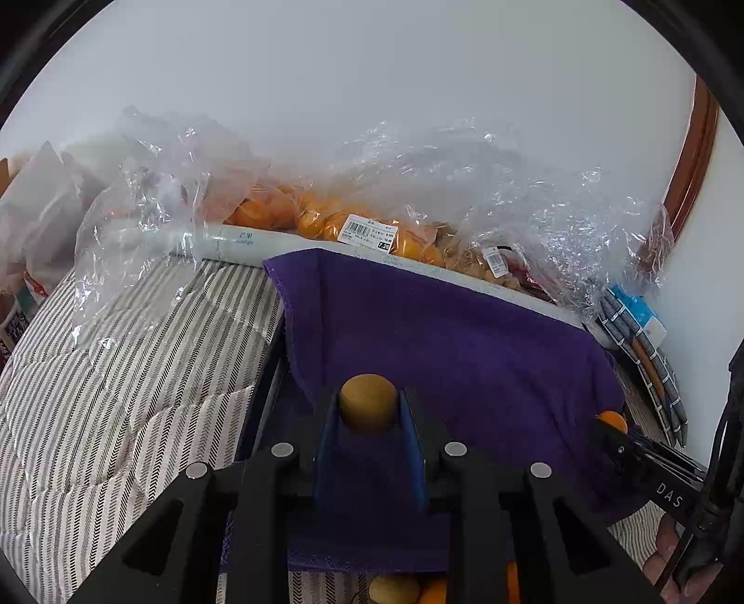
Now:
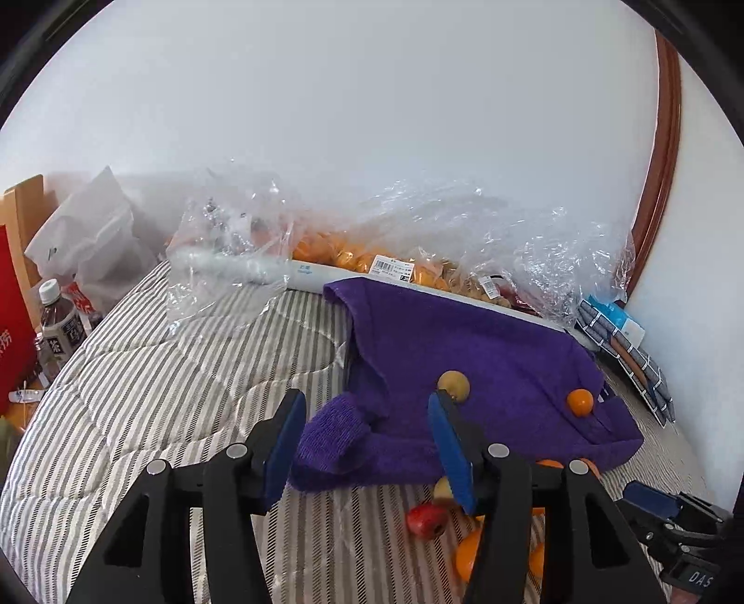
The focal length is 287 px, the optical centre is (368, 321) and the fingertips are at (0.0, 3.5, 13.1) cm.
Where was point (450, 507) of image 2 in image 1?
out of view
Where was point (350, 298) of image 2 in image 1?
[291, 282]
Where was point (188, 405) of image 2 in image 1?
[88, 438]
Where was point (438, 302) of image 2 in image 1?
[425, 282]
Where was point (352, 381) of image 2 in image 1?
[279, 413]
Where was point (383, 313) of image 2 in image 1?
[343, 299]
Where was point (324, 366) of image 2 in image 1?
[248, 383]
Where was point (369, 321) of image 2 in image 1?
[318, 312]
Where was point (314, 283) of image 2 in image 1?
[254, 256]
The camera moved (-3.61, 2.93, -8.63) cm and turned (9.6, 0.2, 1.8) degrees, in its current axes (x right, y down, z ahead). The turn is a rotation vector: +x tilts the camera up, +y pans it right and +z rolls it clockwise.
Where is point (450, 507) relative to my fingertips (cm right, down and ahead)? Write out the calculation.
In image 1: out of view, so can't triangulate
Estimated depth ≈ 14.4 cm
Right of the camera ≈ 5.1 cm
Down from the camera ≈ 11.4 cm
Offset = (right, down, depth) - fingertips = (5.1, 11.4, 14.4) - (0.0, 3.5, 13.1) = (5.1, 7.9, 1.3) cm
If I closed now, would that point be between the fingertips? no
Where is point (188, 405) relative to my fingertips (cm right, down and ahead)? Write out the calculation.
In image 1: (88, 438)
Lens distortion: too large to triangulate
Estimated depth ≈ 16.7 cm
Right of the camera ≈ -12.7 cm
Down from the camera ≈ 5.9 cm
Offset = (right, down, depth) - fingertips = (-12.7, 5.9, 16.7) - (0.0, 3.5, 13.1) = (-12.7, 2.4, 3.6) cm
If I closed now, would that point be between the fingertips? no
